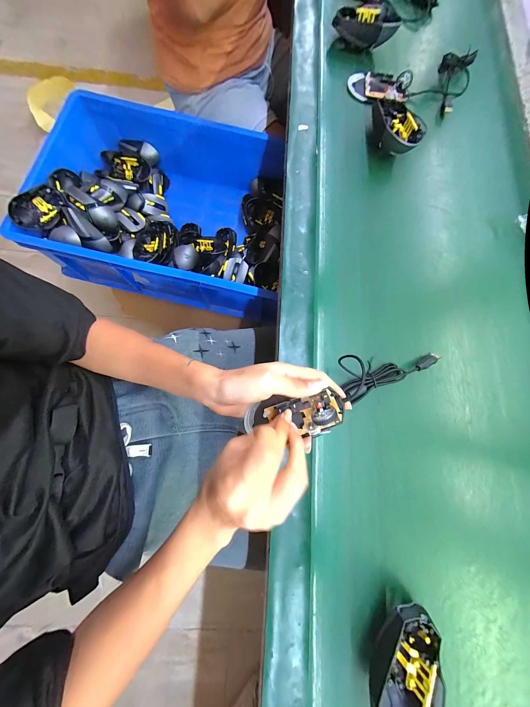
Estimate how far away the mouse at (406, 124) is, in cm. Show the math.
Opposite edges: (346, 86), (476, 57)
Actual size ≈ 23.4 cm
Apparent size = √((476 − 346)² + (86 − 57)²) = 133 px
Focal length ≈ 230 px
Depth = focal length × actual size / apparent size = 230 × 23.4 / 133 = 40.5 cm
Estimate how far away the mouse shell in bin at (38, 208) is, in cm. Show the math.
Opposite edges: (7, 209), (61, 209)
Actual size ≈ 12.8 cm
Apparent size = 61 − 7 = 54 px
Depth = focal length × actual size / apparent size = 230 × 12.8 / 54 = 54.5 cm
